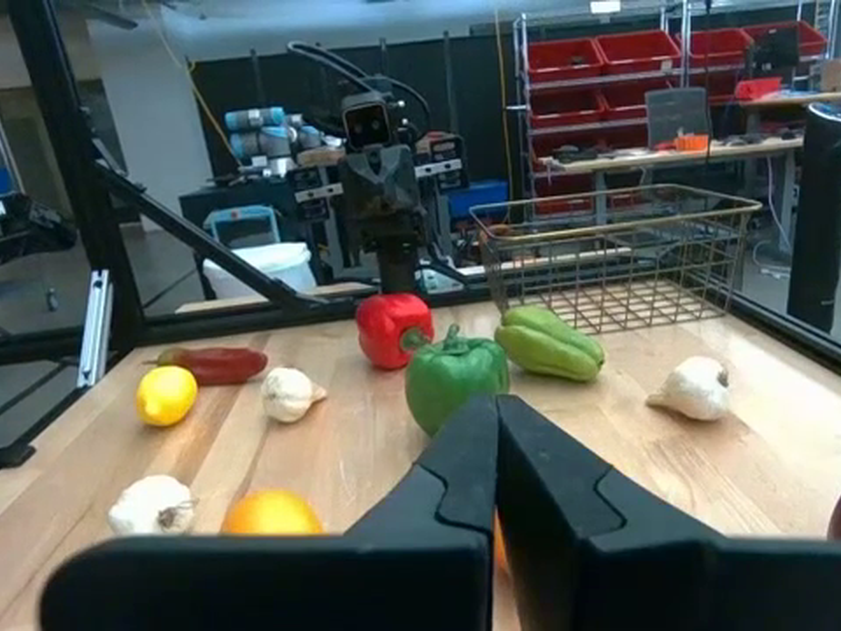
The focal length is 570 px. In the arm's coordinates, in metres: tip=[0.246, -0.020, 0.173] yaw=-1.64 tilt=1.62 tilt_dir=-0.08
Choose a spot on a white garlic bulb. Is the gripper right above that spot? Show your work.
White garlic bulb: pixel (151, 510)
Spot straight below the gripper: below the picture
Error right in the picture ≈ -0.214 m
Error up in the picture ≈ 0.198 m
Picture right, in the arm's axes = (cos(yaw), sin(yaw)) = (cos(-1.64), sin(-1.64)) = (-0.069, -0.998)
Picture up, in the arm's axes = (-sin(yaw), cos(yaw)) = (0.998, -0.069)
Move = error right × picture right + error up × picture up = -0.214 × (-0.069, -0.998) + 0.198 × (0.998, -0.069) = (0.212, 0.200) m
New position = tip + move = (0.246, -0.020) + (0.212, 0.200) = (0.458, 0.180) m
Distance to move = √(0.212² + 0.200²) = 0.291 m
Lined up (within 0.02 m)? 0.291 ≥ 0.02, so no
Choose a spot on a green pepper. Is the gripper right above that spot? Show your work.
Green pepper: pixel (459, 367)
Spot straight below the gripper: below the picture
Error right in the picture ≈ -0.015 m
Error up in the picture ≈ 0.279 m
Picture right, in the arm's axes = (cos(yaw), sin(yaw)) = (cos(-1.64), sin(-1.64)) = (-0.069, -0.998)
Picture up, in the arm's axes = (-sin(yaw), cos(yaw)) = (0.998, -0.069)
Move = error right × picture right + error up × picture up = -0.015 × (-0.069, -0.998) + 0.279 × (0.998, -0.069) = (0.279, -0.004) m
New position = tip + move = (0.246, -0.020) + (0.279, -0.004) = (0.525, -0.024) m
Distance to move = √(0.279² + (-0.004)²) = 0.279 m
Lined up (within 0.02 m)? 0.279 ≥ 0.02, so no
